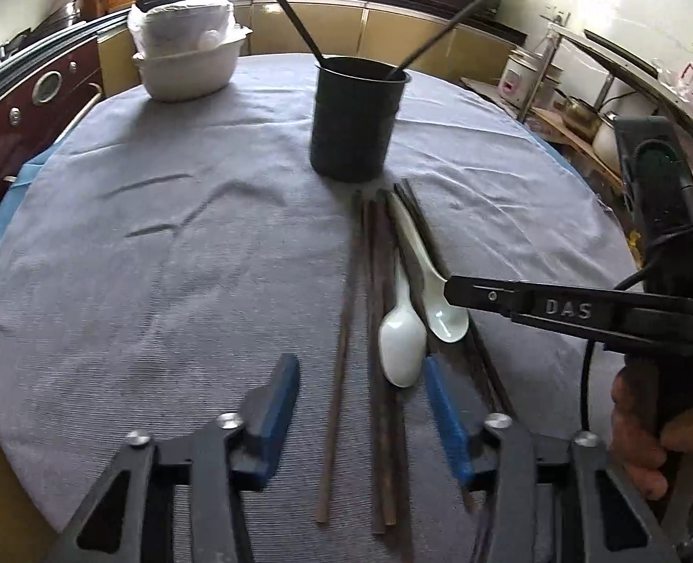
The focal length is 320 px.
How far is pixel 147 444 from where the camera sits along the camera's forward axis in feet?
0.215

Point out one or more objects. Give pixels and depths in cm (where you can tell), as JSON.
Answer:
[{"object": "black utensil cup", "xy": [355, 124], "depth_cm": 23.3}, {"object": "cluttered shelf rack", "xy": [667, 97]}, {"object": "round table", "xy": [104, 261], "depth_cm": 19.1}]

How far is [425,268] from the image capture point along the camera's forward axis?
0.714 ft

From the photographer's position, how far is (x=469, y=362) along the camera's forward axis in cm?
18.7

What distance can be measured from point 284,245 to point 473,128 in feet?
1.232

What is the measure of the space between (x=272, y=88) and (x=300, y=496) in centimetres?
50.0

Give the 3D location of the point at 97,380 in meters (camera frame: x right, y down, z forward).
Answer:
(-0.155, 0.060, 0.142)

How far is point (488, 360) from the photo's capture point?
188 millimetres

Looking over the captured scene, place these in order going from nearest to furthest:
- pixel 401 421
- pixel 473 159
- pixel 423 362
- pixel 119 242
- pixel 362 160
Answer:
pixel 401 421 → pixel 423 362 → pixel 119 242 → pixel 362 160 → pixel 473 159

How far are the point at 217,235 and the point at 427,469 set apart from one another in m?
0.210

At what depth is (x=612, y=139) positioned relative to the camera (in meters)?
0.519

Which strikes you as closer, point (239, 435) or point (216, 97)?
point (239, 435)

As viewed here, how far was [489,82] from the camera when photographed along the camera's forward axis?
1215mm

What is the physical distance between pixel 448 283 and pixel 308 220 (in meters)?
0.118

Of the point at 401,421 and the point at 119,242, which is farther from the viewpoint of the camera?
the point at 119,242

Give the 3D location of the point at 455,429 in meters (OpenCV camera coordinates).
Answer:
(0.030, 0.041, 0.076)

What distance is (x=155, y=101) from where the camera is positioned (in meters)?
0.365

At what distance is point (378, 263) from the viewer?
0.741ft
